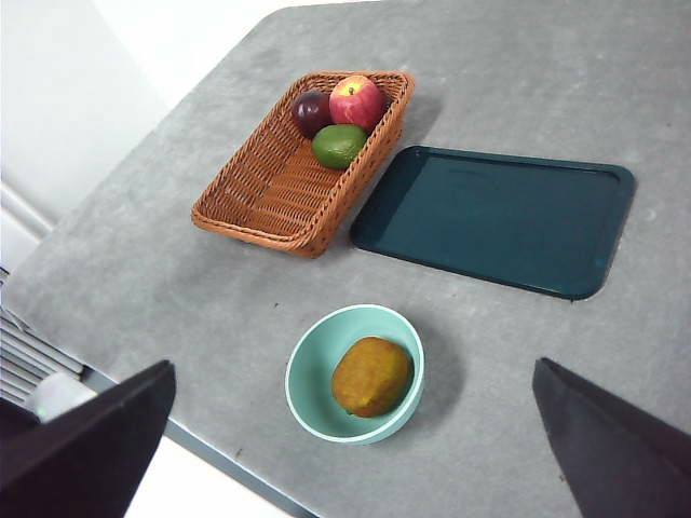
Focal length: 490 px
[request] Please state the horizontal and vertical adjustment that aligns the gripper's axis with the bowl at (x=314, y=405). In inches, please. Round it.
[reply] left 1 inch, down 8 inches
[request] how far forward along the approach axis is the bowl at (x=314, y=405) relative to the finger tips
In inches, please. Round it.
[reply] about 9 inches
